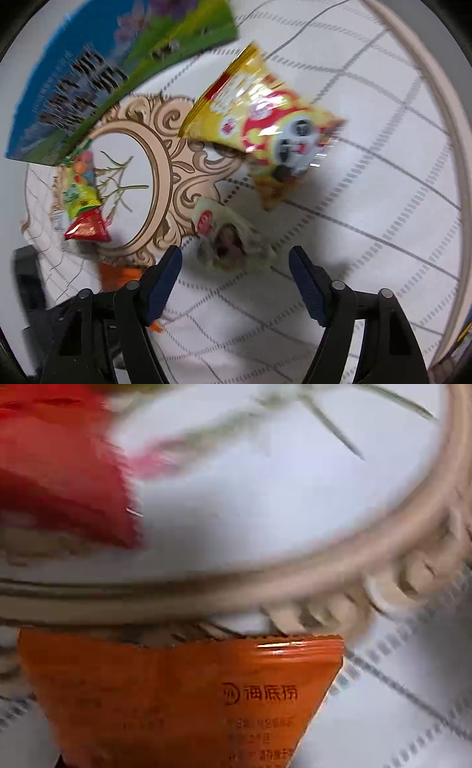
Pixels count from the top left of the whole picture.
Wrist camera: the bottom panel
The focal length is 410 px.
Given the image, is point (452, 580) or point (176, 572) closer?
point (176, 572)

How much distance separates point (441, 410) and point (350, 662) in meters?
0.096

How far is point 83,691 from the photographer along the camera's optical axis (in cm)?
8.0

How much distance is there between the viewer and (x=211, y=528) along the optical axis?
113mm

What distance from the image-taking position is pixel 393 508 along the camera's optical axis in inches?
4.87

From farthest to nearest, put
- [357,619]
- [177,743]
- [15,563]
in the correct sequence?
1. [357,619]
2. [15,563]
3. [177,743]

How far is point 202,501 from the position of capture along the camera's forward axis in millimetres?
111

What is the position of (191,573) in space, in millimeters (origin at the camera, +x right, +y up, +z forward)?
(-12, 1, 114)

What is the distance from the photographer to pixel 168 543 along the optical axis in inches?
4.34

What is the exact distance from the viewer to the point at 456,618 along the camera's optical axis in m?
0.136

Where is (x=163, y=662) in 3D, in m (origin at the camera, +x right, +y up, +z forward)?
(-0.015, -0.018, 0.083)

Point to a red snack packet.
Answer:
(11, 473)

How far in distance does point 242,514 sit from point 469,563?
8.9 centimetres

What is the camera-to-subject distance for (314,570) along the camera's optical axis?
0.397 feet

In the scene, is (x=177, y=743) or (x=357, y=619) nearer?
(x=177, y=743)

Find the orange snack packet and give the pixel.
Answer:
[178,738]

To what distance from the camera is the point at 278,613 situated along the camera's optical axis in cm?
12.0

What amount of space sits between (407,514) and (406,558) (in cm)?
1.5

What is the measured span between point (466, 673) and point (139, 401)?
0.147 meters
